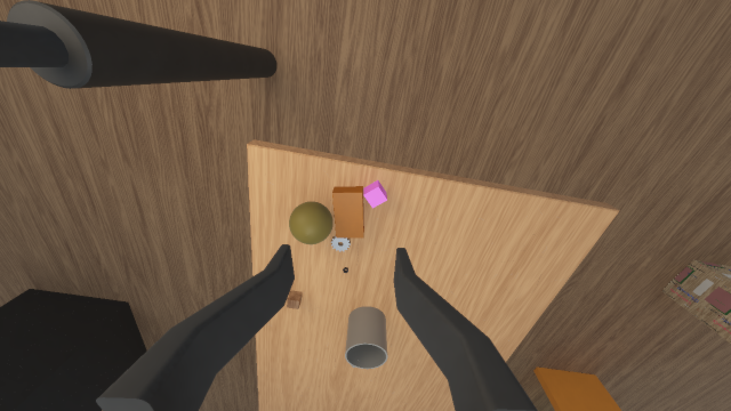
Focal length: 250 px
Operator: How far from the tips of my gripper is the ball? No need to be exact. Use a full sentence.
Robot: The straight-line distance between the gripper tips and the ball is 247 millimeters.
Operator: How far from the tips of my gripper is the cube at <375, 194>? No need to be exact. Use a full sentence.
Robot: The straight-line distance between the gripper tips and the cube at <375, 194> is 258 millimeters.
Operator: How far from the tips of my gripper is the spot at pixel <517, 209>? No need to be exact. Use a full sentence.
Robot: The straight-line distance between the gripper tips and the spot at pixel <517, 209> is 386 millimeters.
Operator: How far from the tips of my gripper is the mug? No need to be exact. Use a full sentence.
Robot: The straight-line distance between the gripper tips and the mug is 408 millimeters.
